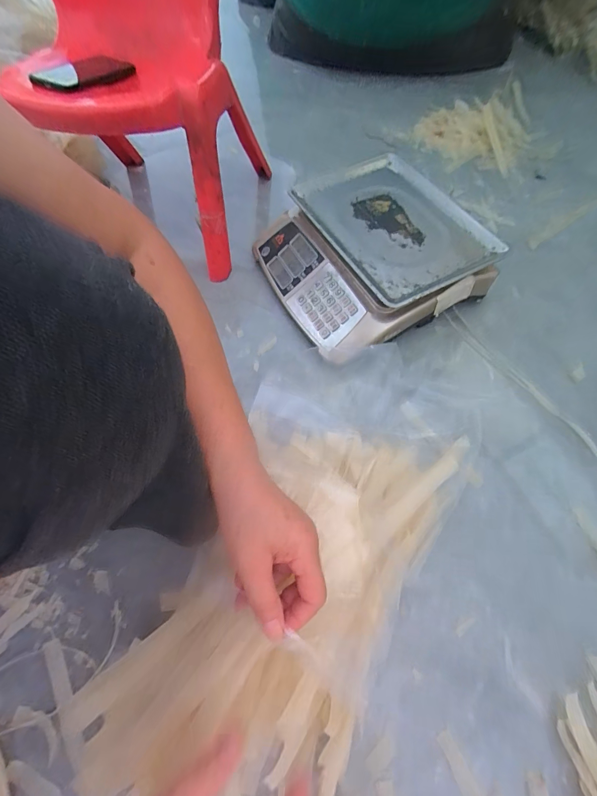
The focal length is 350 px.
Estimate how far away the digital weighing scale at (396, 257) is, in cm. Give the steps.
Edges: (280, 302), (469, 214)
Actual size ~ 38.8 cm
Size in pixels = sqrt((469 - 280)**2 + (302 - 214)**2) = 208 px
Distance = focal length * actual size / size in pixels = 350 * 38.8 / 208 = 65.3 cm
